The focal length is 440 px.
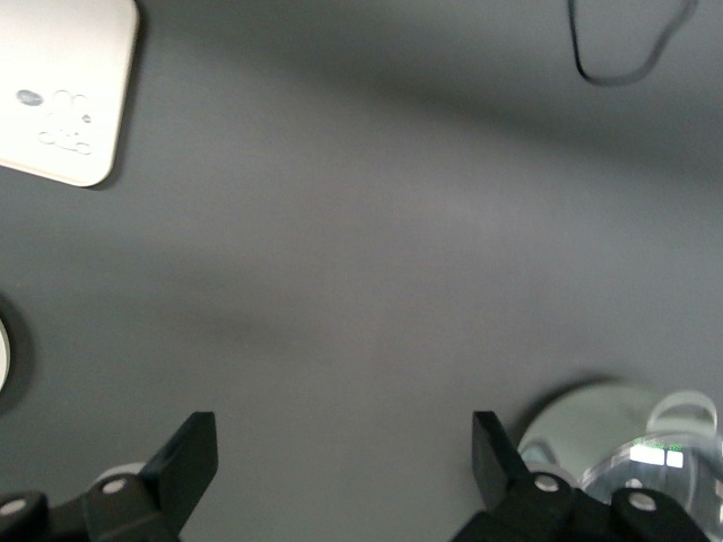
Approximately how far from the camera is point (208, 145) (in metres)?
0.500

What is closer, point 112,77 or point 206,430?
point 206,430

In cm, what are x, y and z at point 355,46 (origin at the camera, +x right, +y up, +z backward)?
(-1.0, 25.1, -48.3)

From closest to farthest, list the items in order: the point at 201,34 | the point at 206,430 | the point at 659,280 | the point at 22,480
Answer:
the point at 206,430
the point at 201,34
the point at 659,280
the point at 22,480

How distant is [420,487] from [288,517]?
0.596ft

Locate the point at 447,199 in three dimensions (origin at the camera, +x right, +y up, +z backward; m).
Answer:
(0.098, 0.086, -0.511)

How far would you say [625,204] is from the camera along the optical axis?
0.513 metres

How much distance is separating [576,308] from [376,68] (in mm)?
371

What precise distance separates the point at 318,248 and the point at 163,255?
0.186 m

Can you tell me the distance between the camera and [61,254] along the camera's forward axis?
1.710ft

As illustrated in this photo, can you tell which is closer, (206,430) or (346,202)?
(206,430)

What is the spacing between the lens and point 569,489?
0.104 m

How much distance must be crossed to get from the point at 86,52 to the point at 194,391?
1.346ft

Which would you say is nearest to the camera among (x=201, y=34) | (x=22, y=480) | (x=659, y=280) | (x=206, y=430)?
(x=206, y=430)

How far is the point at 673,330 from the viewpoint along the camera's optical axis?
54.0 cm

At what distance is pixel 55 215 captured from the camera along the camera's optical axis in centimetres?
51.3

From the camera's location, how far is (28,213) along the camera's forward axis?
513 millimetres

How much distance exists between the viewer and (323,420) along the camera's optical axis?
1.830 ft

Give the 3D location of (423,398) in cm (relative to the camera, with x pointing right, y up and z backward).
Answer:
(7.4, -15.9, -55.3)

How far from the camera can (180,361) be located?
54.4 cm

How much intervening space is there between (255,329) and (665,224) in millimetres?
510

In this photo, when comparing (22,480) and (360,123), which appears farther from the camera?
(22,480)

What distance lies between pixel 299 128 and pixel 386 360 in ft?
0.973
